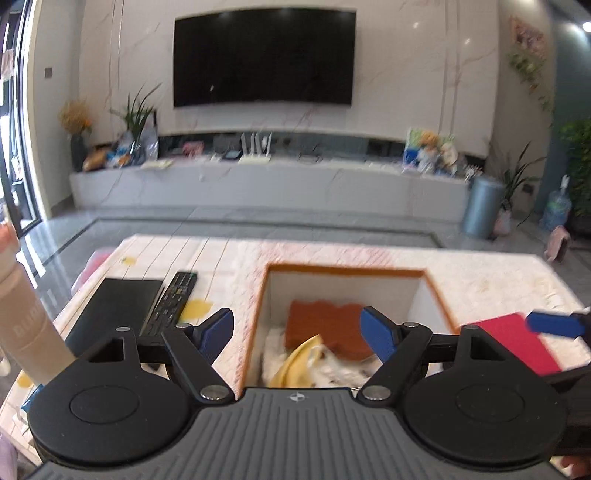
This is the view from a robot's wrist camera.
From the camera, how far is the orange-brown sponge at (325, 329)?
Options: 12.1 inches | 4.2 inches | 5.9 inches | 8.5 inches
12.1 inches
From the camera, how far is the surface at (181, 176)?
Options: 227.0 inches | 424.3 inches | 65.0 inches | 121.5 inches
65.0 inches
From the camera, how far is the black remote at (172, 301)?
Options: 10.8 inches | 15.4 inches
15.4 inches
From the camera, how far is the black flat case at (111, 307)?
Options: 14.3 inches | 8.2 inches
14.3 inches
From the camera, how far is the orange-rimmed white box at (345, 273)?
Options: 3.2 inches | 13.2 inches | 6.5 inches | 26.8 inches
13.2 inches
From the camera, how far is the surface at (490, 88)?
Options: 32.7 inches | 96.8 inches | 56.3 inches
56.3 inches
